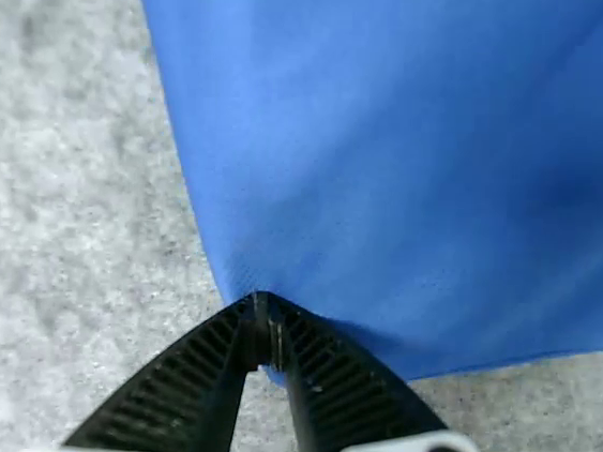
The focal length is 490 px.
> What depth does the camera see point [250, 309] at? I need it in mm. Reply in plain English.
Along the camera's viewing axis, point [250, 309] is 123 mm out.
> how far away is point [348, 426] from the camera in this shot
I need it in mm. Reply in plain English.
From the viewpoint of this photo, point [348, 426] is 85 mm away.
> Point [165, 451] or point [515, 365]: which one is farther away from the camera? Reply in plain English.
Comparing point [165, 451] with point [515, 365], the object at greater depth is point [515, 365].
> depth from camera for point [161, 424]
I need it in mm. Reply in plain English.
The z-distance from the camera to point [161, 424] is 84 mm.
> Looking at this photo, what's the depth of point [311, 335]? I need it in mm. Reply in plain English.
In this image, the depth of point [311, 335] is roughly 111 mm.
> Roughly how far is point [348, 426] from point [250, 309] in the actual scene? I need it in mm. Reply in plain English.
Point [348, 426] and point [250, 309] are 46 mm apart.
> Find the depth of point [321, 426]. I need it in mm. Reply in plain English.
Seen from the camera, point [321, 426] lies at a depth of 85 mm.
